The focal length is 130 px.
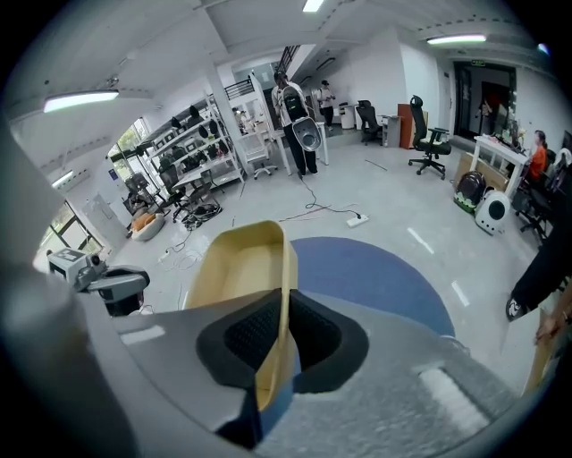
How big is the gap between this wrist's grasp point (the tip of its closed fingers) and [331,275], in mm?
178

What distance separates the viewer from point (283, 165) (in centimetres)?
281.4

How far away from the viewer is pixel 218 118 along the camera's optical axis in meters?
2.16

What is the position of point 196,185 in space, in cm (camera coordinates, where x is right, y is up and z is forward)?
(-185.2, 79.2, 242.5)

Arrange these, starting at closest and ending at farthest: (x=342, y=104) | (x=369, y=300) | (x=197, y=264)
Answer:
(x=369, y=300), (x=197, y=264), (x=342, y=104)

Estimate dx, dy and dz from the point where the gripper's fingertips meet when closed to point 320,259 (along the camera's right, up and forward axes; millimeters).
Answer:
(80, -24, 176)

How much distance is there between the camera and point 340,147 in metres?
2.92

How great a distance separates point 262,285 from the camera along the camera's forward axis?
13.9 cm

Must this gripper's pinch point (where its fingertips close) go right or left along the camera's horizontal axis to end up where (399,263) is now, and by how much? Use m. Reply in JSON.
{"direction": "right", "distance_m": 0.232}

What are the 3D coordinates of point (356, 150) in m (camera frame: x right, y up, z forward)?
(1.517, 1.602, 2.550)

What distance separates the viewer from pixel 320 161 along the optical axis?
8.153ft

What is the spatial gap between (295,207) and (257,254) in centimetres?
144.1

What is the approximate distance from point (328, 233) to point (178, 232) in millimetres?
2397

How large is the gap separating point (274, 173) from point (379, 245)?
7.514ft

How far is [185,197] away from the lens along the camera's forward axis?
250.5 centimetres

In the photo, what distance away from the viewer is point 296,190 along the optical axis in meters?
1.86

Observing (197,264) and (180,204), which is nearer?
(197,264)

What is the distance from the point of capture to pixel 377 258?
9.53 inches

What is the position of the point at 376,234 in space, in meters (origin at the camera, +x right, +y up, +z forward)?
(0.755, -0.089, 1.010)

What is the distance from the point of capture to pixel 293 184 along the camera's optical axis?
2.03 meters

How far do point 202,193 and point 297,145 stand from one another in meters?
1.84

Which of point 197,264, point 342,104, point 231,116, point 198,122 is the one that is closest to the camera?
point 197,264

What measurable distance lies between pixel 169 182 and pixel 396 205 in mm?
3777

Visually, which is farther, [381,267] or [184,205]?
[184,205]

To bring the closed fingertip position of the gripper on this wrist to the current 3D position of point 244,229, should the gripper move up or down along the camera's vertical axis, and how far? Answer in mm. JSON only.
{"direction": "up", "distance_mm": 47}

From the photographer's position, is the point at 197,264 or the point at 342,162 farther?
the point at 342,162

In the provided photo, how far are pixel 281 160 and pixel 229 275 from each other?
3.38m
